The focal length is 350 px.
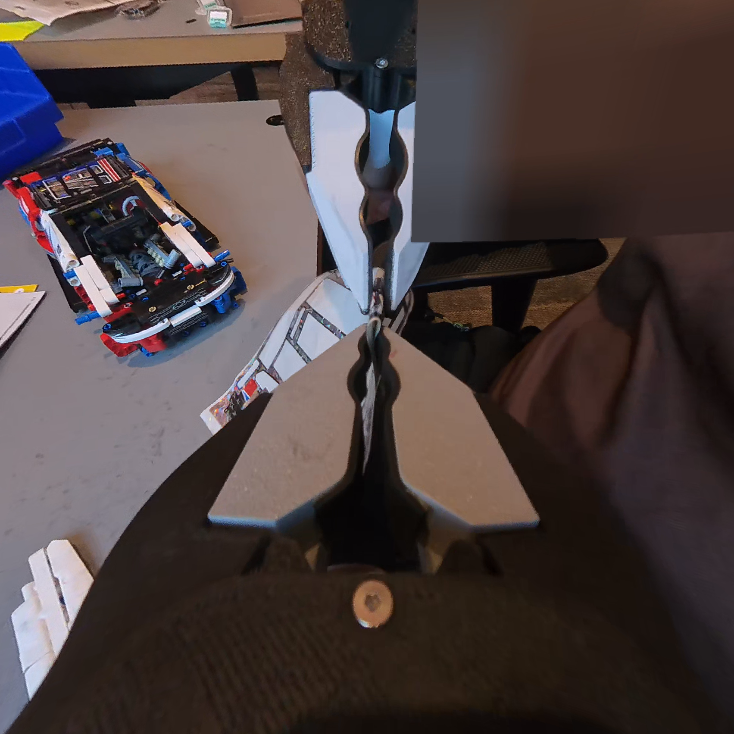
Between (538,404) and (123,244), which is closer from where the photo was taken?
(538,404)

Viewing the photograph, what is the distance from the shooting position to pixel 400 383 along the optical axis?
0.326ft

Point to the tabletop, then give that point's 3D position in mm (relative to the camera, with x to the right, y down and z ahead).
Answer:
[97, 431], at (-195, 46, 260)

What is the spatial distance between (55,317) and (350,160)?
1.069 ft

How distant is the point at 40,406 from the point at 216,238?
20.5cm

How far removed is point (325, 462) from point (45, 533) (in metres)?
0.25

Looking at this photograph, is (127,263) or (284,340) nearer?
(284,340)

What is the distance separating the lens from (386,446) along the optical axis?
0.08 meters

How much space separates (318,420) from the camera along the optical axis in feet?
0.29

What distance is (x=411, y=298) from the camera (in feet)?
0.71

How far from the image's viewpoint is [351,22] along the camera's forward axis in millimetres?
156

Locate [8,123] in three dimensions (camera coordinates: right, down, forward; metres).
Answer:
(-0.430, -0.295, 0.426)

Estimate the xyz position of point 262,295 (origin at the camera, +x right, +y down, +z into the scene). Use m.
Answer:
(-0.097, -0.067, 0.327)

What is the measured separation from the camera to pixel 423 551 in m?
0.07

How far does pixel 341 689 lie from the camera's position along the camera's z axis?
0.04 m

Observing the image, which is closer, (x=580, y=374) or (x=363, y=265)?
(x=363, y=265)

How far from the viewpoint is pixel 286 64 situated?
15.6 centimetres

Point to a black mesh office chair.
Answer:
[513, 256]

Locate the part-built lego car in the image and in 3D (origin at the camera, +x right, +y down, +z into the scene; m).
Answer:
(123, 251), at (-0.216, -0.103, 0.314)

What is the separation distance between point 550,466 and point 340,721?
5.8 cm
